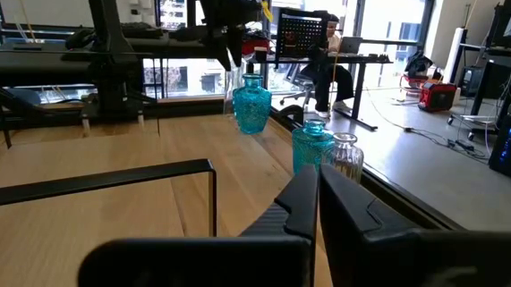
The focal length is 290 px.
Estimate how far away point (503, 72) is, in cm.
361.6
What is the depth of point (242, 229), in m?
0.354
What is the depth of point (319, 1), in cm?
451.3
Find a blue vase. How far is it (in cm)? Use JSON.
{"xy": [251, 97], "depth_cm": 62.9}
